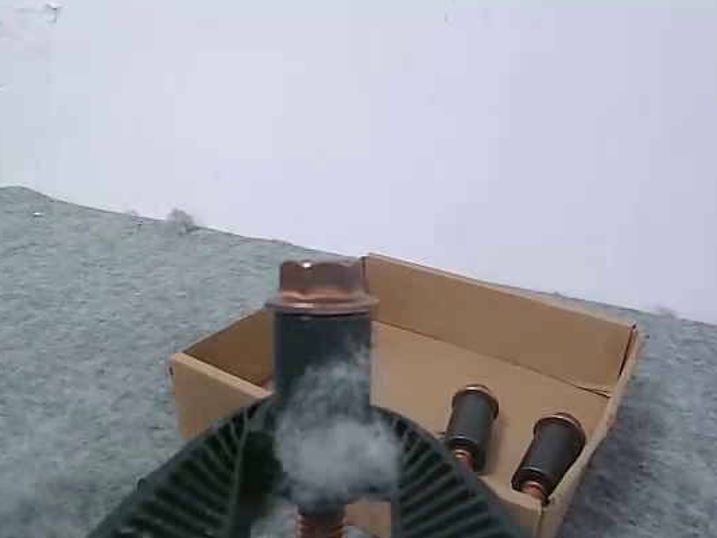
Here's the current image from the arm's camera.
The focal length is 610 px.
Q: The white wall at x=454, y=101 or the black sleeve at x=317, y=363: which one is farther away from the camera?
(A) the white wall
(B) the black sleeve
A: (A)
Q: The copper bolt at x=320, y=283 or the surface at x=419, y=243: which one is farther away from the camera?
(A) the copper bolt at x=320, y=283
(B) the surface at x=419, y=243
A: (B)
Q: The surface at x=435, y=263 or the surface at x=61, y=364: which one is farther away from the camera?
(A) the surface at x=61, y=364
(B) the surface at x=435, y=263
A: (B)
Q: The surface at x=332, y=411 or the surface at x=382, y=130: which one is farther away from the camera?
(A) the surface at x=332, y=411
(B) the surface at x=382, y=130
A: (B)
